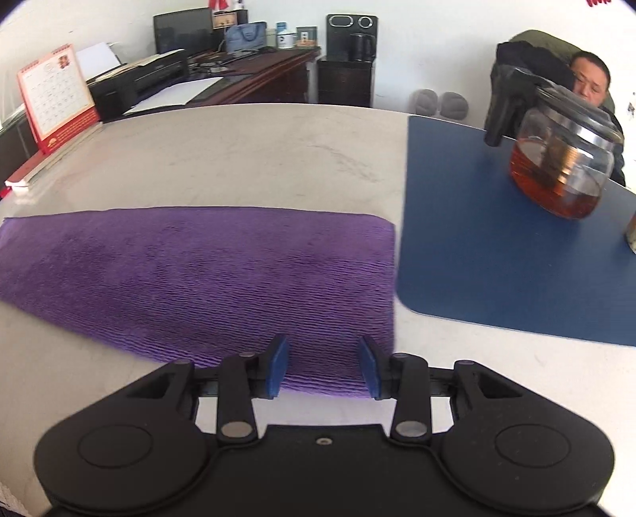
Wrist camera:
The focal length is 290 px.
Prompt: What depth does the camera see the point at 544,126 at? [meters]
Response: 0.228 meters

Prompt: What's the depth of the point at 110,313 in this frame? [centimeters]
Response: 17.7 centimeters

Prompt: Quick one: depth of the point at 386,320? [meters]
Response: 0.173 meters

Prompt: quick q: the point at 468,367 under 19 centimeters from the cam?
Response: yes

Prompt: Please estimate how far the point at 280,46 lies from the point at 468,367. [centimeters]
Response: 191.5 centimeters

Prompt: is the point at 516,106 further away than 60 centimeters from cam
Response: no

